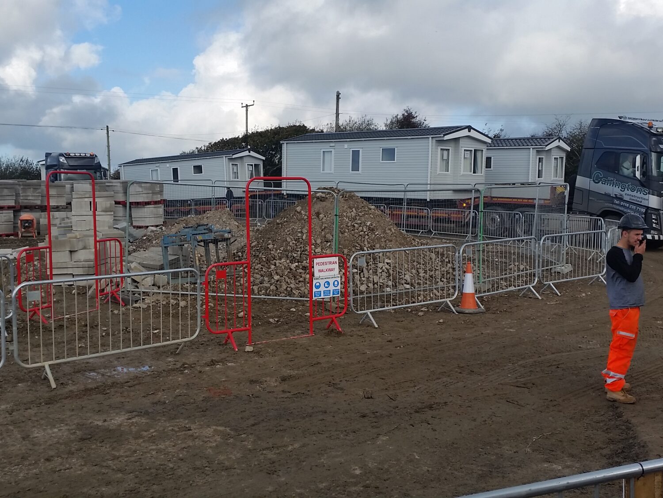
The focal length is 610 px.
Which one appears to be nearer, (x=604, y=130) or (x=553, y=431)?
(x=553, y=431)

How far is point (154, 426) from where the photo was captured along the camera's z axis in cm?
568

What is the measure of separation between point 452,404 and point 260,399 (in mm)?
2009

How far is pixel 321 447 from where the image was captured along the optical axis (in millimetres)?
5230

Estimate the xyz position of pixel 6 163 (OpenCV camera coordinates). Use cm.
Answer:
(-2534, -666, 4710)

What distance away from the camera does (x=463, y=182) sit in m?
28.8

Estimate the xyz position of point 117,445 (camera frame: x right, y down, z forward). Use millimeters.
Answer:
(-1861, 1705, 5260)

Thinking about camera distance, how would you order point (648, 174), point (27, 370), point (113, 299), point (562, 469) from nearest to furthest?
1. point (562, 469)
2. point (27, 370)
3. point (113, 299)
4. point (648, 174)

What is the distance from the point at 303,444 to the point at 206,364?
2664 mm

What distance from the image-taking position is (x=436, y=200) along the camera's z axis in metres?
21.0

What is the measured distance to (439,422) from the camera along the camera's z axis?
19.0ft

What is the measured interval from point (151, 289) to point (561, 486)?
29.0 feet

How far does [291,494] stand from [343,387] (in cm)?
248

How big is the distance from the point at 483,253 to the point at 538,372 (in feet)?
19.0

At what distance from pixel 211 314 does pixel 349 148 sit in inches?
794

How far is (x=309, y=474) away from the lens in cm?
472

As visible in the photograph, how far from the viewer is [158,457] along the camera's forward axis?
5028 millimetres

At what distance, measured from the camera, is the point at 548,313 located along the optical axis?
10.6 metres

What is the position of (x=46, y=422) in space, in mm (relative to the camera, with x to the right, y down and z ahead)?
(-2730, 1660, 5789)

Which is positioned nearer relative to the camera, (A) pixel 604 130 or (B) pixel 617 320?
(B) pixel 617 320

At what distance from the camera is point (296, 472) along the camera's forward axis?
15.6ft

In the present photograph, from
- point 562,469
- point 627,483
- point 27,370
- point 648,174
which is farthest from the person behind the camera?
point 648,174

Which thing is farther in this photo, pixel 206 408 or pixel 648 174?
pixel 648 174
